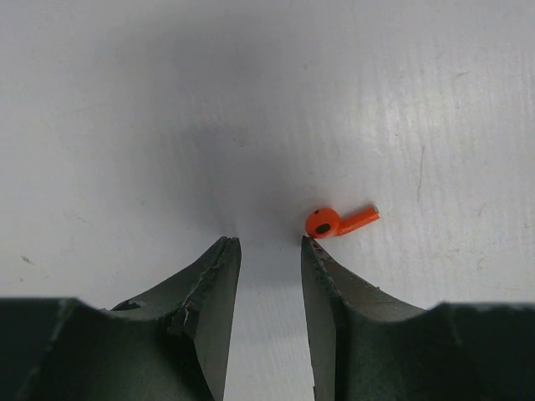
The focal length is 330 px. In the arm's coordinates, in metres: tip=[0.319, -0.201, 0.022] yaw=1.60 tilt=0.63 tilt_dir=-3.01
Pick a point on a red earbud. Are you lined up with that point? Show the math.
Red earbud: pixel (323, 223)
Going straight down, the gripper lands at: (269, 239)
Error right in the image ~ 0.024 m
Error up in the image ~ 0.010 m
Image right, in the arm's axes = (cos(yaw), sin(yaw)) = (cos(1.60), sin(1.60)) = (-0.029, 1.000)
Image up, in the arm's axes = (-sin(yaw), cos(yaw)) = (-1.000, -0.029)
Move = error right * image right + error up * image up = 0.024 * (-0.029, 1.000) + 0.010 * (-1.000, -0.029) = (-0.011, 0.024) m
Target = tip + move = (0.319, -0.201) + (-0.011, 0.024) = (0.308, -0.177) m
Distance to move = sqrt((-0.011)**2 + 0.024**2) = 0.026 m
Lined up (within 0.02 m)? 0.026 >= 0.02, so no
